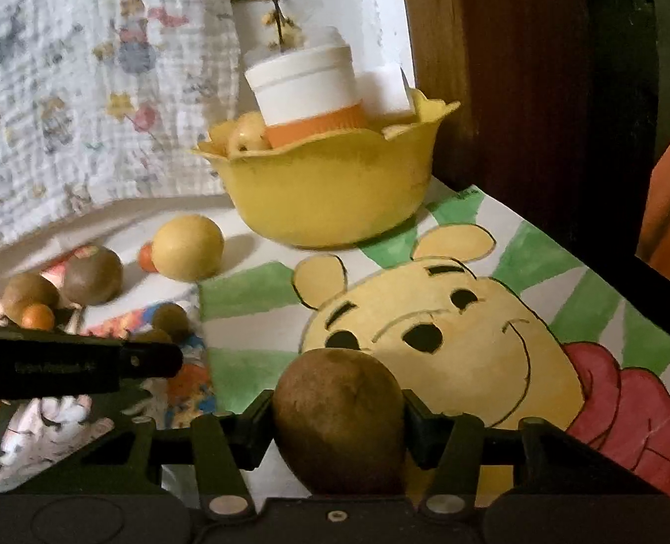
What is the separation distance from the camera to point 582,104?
333mm

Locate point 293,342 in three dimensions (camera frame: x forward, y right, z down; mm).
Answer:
(218, -25, 42)

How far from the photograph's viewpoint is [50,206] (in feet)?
1.00

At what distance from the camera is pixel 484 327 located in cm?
20.1

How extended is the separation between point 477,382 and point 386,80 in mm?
255

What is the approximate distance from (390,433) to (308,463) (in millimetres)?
26

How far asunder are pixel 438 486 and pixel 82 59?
414 mm

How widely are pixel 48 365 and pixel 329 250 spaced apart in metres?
0.23

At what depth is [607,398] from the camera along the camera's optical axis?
0.462 ft

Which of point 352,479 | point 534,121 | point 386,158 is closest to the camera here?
point 352,479

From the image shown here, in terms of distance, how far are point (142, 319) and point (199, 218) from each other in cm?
9.3

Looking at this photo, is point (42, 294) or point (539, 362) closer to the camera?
point (539, 362)

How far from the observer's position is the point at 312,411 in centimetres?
10.4

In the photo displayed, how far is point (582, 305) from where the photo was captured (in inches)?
7.60

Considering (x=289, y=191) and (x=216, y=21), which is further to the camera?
(x=216, y=21)

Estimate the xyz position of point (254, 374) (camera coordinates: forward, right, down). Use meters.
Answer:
(0.197, -0.045, 0.057)

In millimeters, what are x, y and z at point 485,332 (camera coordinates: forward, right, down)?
(197, 86, 33)

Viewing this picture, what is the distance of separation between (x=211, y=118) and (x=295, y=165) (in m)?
0.17

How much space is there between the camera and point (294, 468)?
10.3 centimetres

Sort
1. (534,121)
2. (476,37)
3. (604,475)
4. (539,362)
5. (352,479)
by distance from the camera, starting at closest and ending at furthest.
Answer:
(604,475) < (352,479) < (539,362) < (476,37) < (534,121)

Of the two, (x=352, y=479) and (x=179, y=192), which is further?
(x=179, y=192)

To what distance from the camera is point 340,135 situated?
0.669 feet

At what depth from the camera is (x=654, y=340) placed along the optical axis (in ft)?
0.51
